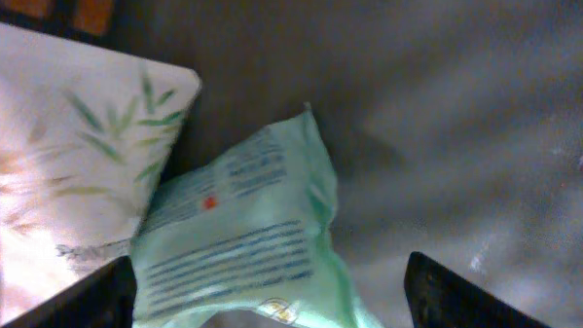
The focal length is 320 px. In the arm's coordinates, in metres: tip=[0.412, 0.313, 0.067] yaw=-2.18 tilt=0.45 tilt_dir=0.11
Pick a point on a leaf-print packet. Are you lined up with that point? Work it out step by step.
Leaf-print packet: pixel (78, 106)
Going straight down, the gripper lands at: (299, 229)
Offset right in the picture ≈ -0.065 m
Offset up in the picture ≈ 0.050 m
Picture right, in the arm's axes = (cos(yaw), sin(yaw)) = (cos(-2.18), sin(-2.18)) = (-0.572, -0.820)
Picture up, in the arm's axes = (-sin(yaw), cos(yaw)) = (0.820, -0.572)
Move = offset right * picture right + offset up * picture up = -0.065 * (-0.572, -0.820) + 0.050 * (0.820, -0.572) = (0.078, 0.025) m
New position = tip + move = (0.412, 0.313) + (0.078, 0.025) = (0.490, 0.338) m
Length of the move = sqrt(0.078^2 + 0.025^2) = 0.082 m
Lined up (within 0.02 m)? 0.082 >= 0.02, so no
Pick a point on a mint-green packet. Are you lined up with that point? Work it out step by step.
Mint-green packet: pixel (234, 252)
Going straight down, the gripper lands at: (299, 229)
Offset right in the picture ≈ -0.014 m
Offset up in the picture ≈ 0.002 m
Picture right, in the arm's axes = (cos(yaw), sin(yaw)) = (cos(-2.18), sin(-2.18)) = (-0.572, -0.820)
Picture up, in the arm's axes = (-sin(yaw), cos(yaw)) = (0.820, -0.572)
Move = offset right * picture right + offset up * picture up = -0.014 * (-0.572, -0.820) + 0.002 * (0.820, -0.572) = (0.010, 0.010) m
New position = tip + move = (0.412, 0.313) + (0.010, 0.010) = (0.422, 0.323) m
Length of the move = sqrt(0.010^2 + 0.010^2) = 0.014 m
Lined up (within 0.02 m)? 0.014 < 0.02, so yes
